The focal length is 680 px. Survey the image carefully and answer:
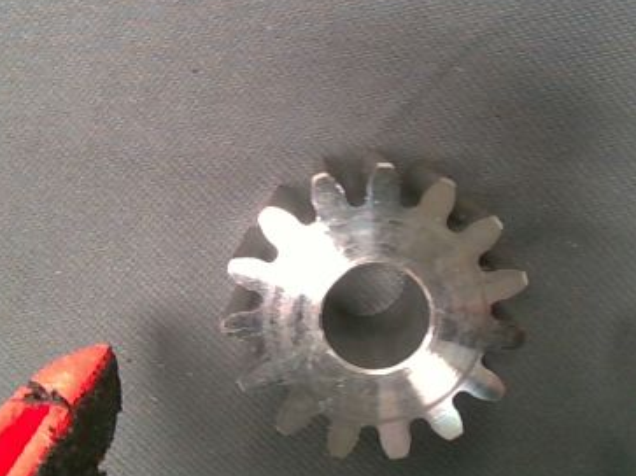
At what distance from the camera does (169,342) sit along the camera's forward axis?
11.9cm

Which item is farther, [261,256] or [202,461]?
[202,461]

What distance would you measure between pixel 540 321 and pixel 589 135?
0.107 feet

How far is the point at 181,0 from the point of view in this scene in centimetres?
10.6

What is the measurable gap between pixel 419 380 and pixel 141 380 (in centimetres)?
5.1

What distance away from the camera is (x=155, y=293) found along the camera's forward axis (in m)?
0.117

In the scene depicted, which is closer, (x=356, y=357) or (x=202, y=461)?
(x=356, y=357)

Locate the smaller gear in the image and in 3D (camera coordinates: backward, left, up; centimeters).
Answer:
[374,312], at (-11.2, -0.9, -1.2)

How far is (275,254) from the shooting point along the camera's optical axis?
0.327ft

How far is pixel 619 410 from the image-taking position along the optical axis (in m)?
0.120

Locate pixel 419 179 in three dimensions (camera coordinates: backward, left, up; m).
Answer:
(-0.107, -0.016, 0.009)

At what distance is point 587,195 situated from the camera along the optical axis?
11.1 centimetres

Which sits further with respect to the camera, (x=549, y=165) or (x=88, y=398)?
(x=549, y=165)

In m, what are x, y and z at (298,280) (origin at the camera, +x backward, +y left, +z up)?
(-0.098, 0.003, -0.006)

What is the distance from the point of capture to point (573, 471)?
0.402 feet

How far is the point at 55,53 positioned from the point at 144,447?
0.070 m

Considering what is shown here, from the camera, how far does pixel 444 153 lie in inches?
4.32
